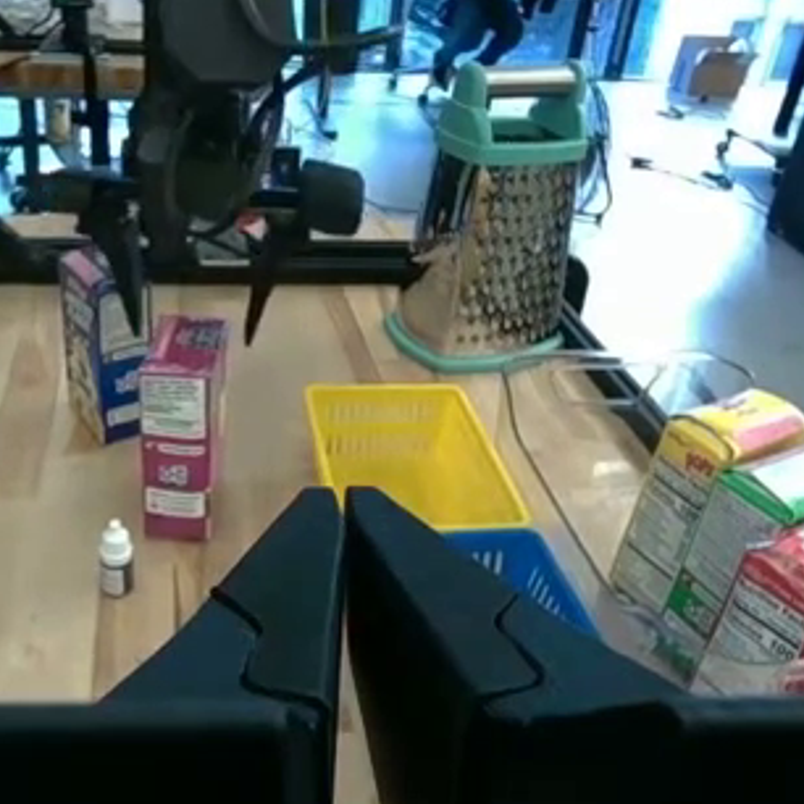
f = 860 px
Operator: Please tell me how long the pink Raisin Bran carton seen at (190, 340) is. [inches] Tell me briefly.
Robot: Maybe 5.3 inches.
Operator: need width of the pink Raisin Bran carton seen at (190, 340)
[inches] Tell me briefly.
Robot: 1.8 inches wide.
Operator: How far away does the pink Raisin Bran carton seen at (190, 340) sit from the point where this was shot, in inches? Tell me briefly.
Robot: 19.5 inches.
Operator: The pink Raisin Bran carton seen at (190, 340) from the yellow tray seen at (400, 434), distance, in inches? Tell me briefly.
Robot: 7.3 inches
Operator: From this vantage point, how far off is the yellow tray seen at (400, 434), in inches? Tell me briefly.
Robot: Close to 23.8 inches.
